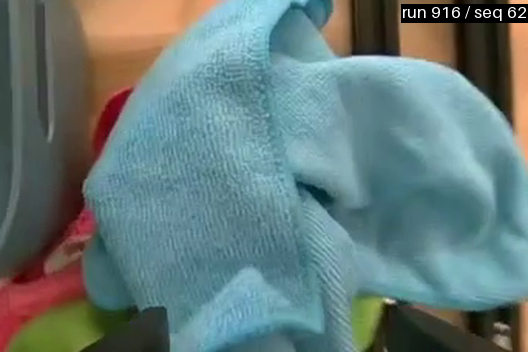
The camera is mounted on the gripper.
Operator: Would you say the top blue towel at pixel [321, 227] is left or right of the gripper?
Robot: Right, no doubt.
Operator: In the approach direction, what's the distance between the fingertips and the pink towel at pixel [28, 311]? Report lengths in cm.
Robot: 10.9 cm.
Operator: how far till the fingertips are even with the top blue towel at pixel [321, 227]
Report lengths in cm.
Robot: Approx. 7.8 cm.
